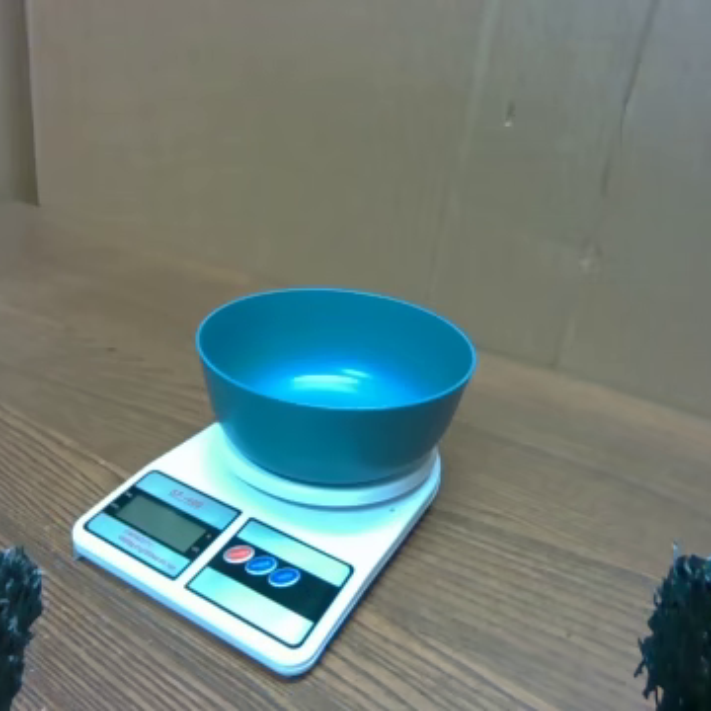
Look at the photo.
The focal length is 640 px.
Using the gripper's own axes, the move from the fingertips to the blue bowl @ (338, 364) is 1.2 cm to the left, 13.0 cm down and 34.9 cm forward.
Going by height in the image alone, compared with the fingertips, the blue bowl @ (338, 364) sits higher.
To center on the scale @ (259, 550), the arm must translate left.
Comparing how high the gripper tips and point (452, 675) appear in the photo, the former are higher.
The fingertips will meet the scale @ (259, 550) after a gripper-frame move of 5.0 cm to the left, 16.3 cm down and 19.1 cm forward.
